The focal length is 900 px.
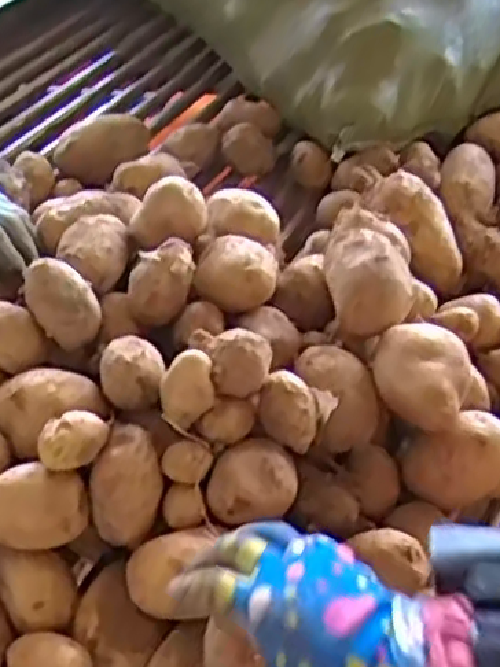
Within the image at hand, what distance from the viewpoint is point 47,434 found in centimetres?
58.0

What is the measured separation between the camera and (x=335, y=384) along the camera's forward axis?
0.663m

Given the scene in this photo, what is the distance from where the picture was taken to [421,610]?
1.511 ft

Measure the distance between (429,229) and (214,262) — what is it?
256 millimetres

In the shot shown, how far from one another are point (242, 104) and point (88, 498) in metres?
0.625

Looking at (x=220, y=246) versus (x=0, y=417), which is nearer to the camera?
(x=0, y=417)

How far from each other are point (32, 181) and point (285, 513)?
1.545 ft

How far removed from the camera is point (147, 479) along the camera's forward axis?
23.35 inches

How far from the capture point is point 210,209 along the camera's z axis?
786 millimetres

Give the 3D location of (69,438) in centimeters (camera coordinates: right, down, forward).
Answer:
(-11.6, 6.7, 57.6)

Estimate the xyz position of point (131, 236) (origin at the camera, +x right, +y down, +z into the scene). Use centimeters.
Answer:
(-10.2, -8.3, 76.2)

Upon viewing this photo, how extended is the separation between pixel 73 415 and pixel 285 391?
145mm

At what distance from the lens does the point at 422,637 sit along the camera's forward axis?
0.442 meters

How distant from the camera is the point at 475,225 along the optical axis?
0.898m

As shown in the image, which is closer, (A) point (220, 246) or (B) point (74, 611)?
(B) point (74, 611)

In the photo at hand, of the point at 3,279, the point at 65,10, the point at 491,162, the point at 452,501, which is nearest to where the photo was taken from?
the point at 452,501

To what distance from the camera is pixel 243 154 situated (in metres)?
1.011

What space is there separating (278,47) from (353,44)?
0.104m

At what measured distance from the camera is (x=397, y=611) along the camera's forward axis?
0.455m

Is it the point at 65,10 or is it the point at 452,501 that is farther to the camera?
the point at 65,10

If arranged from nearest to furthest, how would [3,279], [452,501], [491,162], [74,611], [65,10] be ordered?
1. [74,611]
2. [452,501]
3. [3,279]
4. [491,162]
5. [65,10]

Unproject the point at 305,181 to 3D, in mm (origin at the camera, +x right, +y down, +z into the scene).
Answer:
(62, -170, 1000)

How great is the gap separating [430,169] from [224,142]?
9.34 inches
